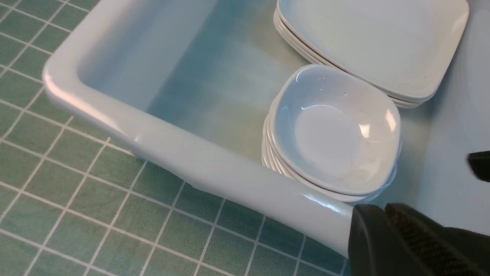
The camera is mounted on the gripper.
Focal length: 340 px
> width check, the top dish vs 7.1 centimetres: is it wider
Write 1 for yes and 0 for no.
1
> What is the depth value of the top dish? Tell me briefly.
It's about 36.1 centimetres away.
